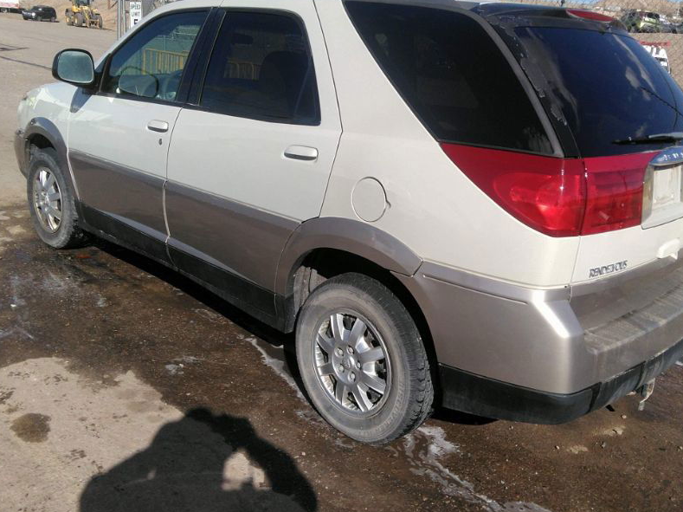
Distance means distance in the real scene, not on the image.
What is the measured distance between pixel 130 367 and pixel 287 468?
1.22 meters

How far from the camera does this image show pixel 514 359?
2586 mm

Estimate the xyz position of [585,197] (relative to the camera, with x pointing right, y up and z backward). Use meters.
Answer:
(0.86, 0.21, -2.45)

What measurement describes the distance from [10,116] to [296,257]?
9.19 metres

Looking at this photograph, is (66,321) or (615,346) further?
(66,321)

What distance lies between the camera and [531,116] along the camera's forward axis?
2.51 meters

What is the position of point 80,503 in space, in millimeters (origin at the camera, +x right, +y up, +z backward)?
(-992, -943, -2752)

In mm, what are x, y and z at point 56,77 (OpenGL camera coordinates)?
(-1885, 1183, -4728)

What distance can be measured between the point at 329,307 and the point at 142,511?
1.12 metres

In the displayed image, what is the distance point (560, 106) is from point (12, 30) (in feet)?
119

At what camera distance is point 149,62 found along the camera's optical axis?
4.51 metres

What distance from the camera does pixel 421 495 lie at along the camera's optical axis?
295 cm

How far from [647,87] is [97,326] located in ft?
10.7

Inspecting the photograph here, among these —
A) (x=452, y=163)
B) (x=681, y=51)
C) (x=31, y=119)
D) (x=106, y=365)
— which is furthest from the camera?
(x=681, y=51)

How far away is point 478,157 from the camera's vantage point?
8.42 ft

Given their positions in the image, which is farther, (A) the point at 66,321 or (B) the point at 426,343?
(A) the point at 66,321

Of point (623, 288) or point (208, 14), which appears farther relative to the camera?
point (208, 14)

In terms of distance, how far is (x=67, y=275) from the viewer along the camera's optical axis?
198 inches

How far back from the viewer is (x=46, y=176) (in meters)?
5.30

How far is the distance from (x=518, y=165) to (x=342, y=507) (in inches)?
59.3

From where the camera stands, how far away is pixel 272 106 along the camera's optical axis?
341cm

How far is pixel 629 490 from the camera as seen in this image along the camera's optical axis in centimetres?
308

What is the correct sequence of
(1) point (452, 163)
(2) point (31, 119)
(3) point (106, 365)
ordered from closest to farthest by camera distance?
(1) point (452, 163)
(3) point (106, 365)
(2) point (31, 119)
